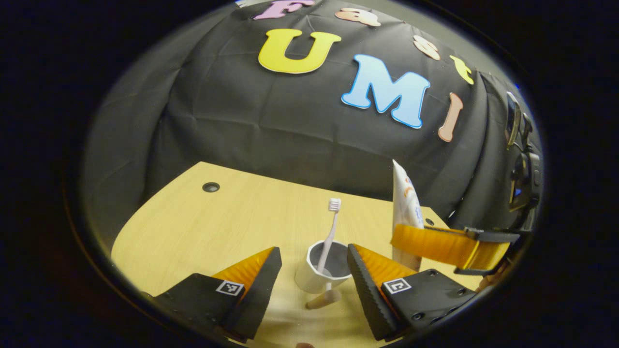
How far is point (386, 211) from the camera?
20.55 inches

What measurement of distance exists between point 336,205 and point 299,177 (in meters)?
0.441

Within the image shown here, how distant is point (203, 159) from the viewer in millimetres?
605

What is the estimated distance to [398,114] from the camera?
53.7 centimetres

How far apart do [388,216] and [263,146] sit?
0.574 metres

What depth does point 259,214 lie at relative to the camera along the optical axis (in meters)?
0.365

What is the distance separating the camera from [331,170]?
0.642m

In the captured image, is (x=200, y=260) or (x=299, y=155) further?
(x=299, y=155)

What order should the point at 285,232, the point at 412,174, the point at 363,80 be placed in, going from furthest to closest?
the point at 412,174 → the point at 363,80 → the point at 285,232

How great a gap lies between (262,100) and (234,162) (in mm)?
319

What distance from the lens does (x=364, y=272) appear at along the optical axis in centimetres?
8.4

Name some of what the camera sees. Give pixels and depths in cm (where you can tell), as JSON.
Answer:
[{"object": "wooden desktop", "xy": [203, 227], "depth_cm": 26.7}, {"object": "tube", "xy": [405, 203]}]

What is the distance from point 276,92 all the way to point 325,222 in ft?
1.818

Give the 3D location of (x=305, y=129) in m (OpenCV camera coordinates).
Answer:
(-0.017, -0.205, 0.573)

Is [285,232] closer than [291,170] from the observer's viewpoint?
Yes

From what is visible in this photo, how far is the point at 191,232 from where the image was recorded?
23.8 cm

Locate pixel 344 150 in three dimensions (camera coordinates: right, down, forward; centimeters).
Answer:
(14.2, -11.7, 60.9)

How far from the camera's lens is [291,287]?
0.201 m
